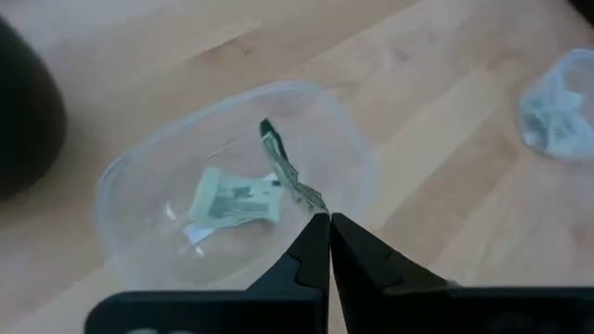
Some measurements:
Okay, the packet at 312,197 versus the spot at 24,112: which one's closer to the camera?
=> spot at 24,112
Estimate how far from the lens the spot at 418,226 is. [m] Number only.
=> 0.235
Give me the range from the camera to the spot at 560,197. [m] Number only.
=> 0.289
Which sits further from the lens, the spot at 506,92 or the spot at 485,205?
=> spot at 506,92
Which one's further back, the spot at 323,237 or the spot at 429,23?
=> spot at 429,23
